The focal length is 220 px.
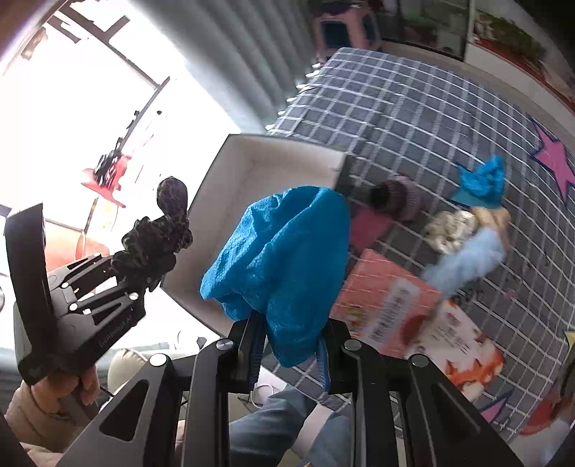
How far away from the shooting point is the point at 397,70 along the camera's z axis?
1.128 ft

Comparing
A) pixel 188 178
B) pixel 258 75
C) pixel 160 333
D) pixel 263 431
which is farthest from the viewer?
pixel 188 178

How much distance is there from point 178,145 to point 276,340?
1.751m

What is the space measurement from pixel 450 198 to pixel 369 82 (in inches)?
11.98

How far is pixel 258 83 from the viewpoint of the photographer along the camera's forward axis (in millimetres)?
811

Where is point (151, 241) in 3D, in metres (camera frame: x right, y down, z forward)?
(-0.117, -0.003, 0.161)

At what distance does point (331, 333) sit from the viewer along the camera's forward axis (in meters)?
0.088

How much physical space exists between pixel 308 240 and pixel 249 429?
43.3cm

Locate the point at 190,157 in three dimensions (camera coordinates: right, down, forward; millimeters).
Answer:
(-671, -595, 1304)

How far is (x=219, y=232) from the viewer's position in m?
0.399

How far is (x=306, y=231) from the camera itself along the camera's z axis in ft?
0.274

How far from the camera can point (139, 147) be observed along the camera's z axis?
1.632 meters

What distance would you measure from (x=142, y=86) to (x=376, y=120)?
2.642 metres

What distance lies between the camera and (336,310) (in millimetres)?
175

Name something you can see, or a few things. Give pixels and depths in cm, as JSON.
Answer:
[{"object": "blue cloth", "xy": [284, 259], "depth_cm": 8.3}, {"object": "leopard scrunchie", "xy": [162, 237], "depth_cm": 16.8}, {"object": "white box", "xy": [230, 187], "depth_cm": 38.0}]

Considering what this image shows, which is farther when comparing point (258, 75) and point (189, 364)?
point (258, 75)

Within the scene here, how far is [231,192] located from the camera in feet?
1.267

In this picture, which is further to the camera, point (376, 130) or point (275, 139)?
point (376, 130)
